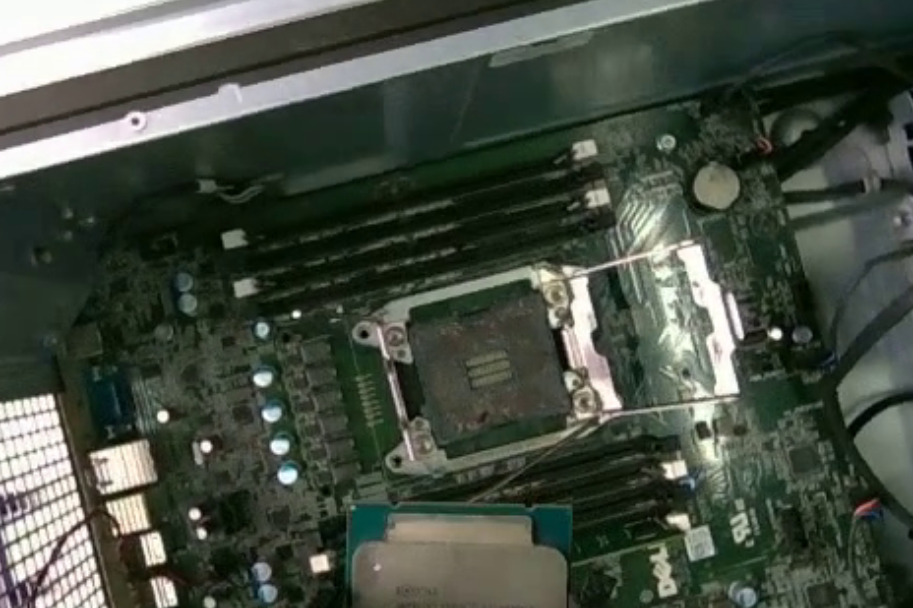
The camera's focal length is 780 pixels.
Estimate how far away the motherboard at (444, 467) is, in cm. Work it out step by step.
True size ≈ 29.4 cm
Edge pixels: (118, 525), (820, 401)
Apparent size = √((820 − 118)² + (525 − 401)²) = 713 px
Depth = focal length × true size ÷ apparent size = 780 × 29.4 ÷ 713 = 32.2 cm
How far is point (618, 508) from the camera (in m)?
0.33
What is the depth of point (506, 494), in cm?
32.8
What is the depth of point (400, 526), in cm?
15.6
